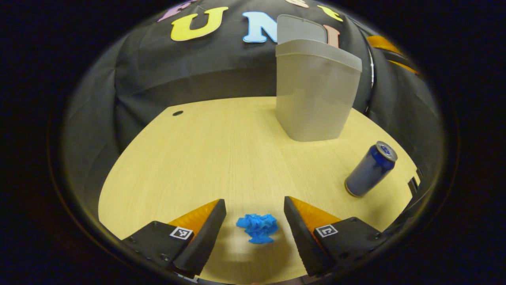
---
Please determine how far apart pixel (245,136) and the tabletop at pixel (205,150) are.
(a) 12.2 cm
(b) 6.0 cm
(a)
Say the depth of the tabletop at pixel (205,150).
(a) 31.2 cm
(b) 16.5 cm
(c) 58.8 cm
(a)
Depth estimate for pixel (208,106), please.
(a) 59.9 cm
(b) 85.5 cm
(a)
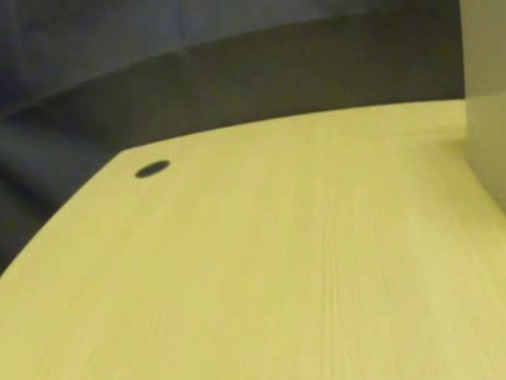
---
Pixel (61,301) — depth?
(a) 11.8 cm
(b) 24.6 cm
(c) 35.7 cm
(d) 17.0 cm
(c)
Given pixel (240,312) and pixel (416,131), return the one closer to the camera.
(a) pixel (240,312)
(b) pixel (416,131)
(a)
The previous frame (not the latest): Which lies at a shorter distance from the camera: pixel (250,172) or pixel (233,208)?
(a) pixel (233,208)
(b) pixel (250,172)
(a)
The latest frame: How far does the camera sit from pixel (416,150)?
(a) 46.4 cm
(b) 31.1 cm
(a)
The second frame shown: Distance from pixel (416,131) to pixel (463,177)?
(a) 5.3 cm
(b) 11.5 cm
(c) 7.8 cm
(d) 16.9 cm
(d)
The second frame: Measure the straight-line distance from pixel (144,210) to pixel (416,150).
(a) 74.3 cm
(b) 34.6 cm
(b)
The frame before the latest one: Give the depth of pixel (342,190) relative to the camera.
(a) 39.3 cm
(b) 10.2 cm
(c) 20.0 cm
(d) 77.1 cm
(c)
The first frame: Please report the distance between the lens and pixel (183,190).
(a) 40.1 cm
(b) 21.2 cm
(b)
